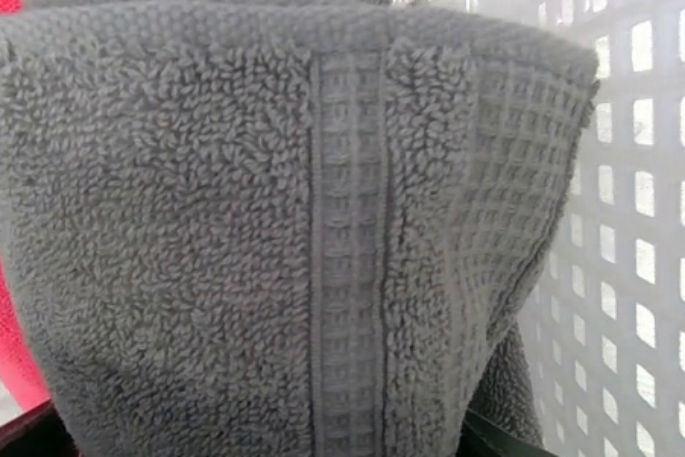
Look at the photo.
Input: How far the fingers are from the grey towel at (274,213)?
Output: approx. 3.1 in
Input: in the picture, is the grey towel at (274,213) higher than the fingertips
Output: yes
